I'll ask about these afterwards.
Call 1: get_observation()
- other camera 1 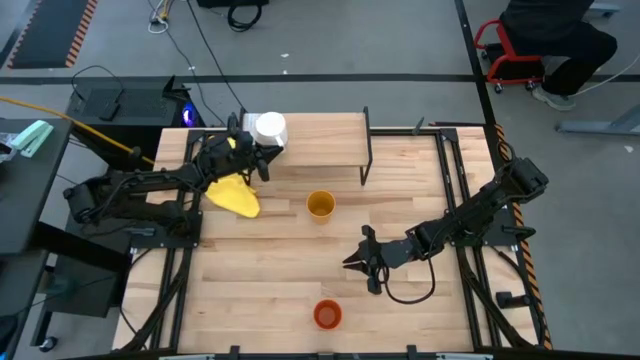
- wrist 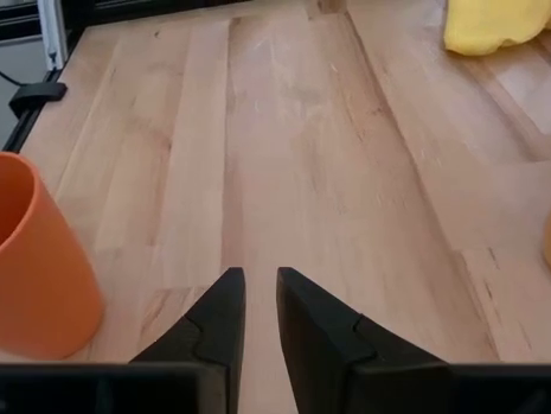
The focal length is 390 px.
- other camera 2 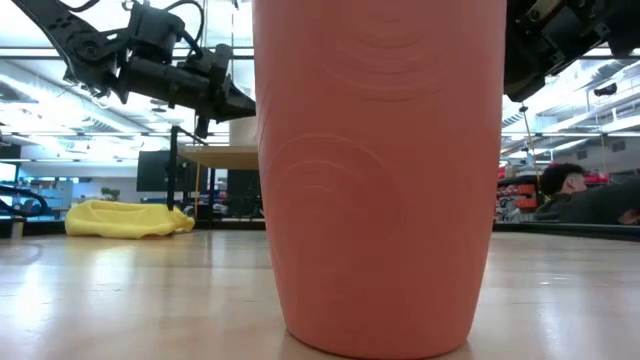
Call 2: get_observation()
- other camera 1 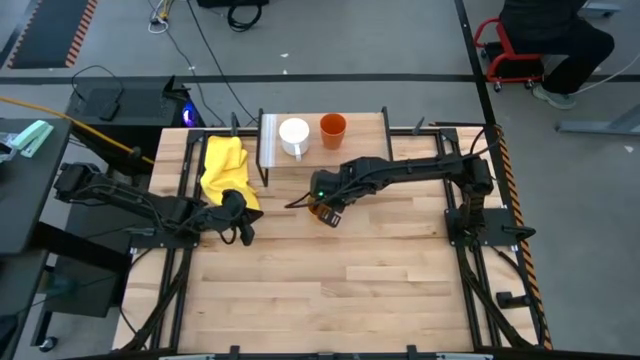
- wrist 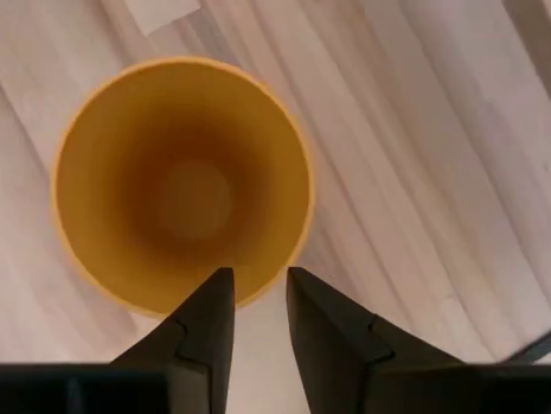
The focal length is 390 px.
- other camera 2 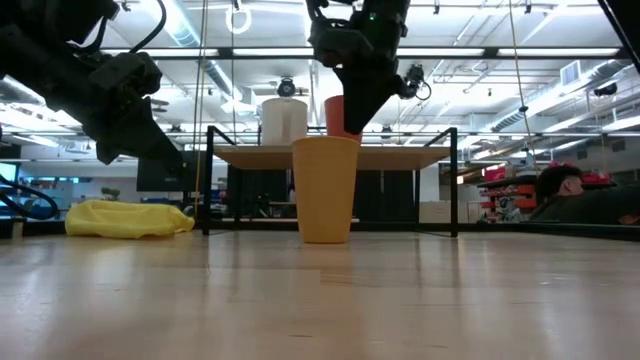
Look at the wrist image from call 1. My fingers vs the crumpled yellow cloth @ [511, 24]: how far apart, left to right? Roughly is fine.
right 24 centimeters

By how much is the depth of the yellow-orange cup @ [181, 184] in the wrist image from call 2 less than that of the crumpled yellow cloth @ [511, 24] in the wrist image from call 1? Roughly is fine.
10 centimeters

